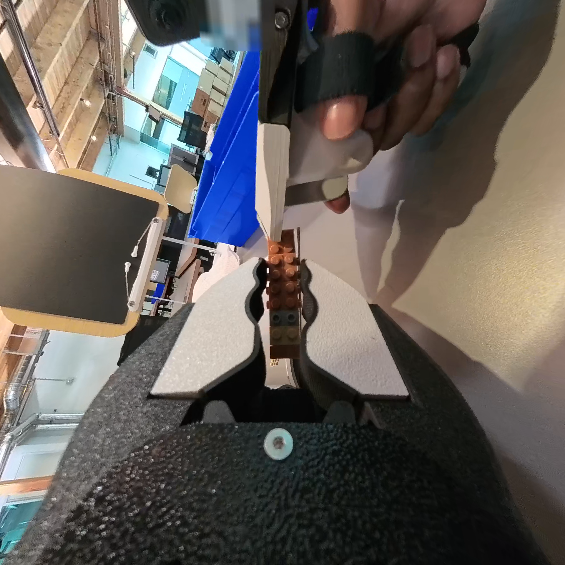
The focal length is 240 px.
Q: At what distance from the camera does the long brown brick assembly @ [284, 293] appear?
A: 12.9 centimeters
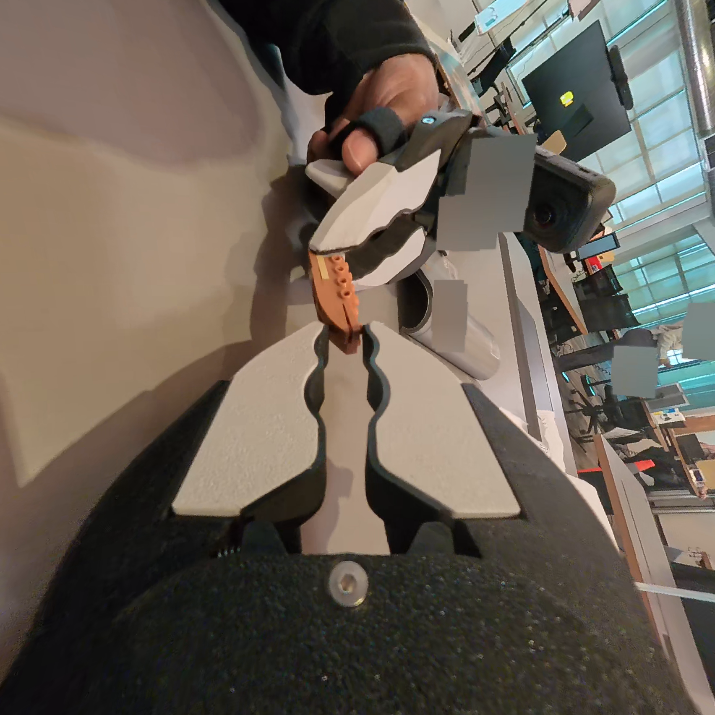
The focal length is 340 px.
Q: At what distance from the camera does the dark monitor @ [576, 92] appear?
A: 451.8 centimeters
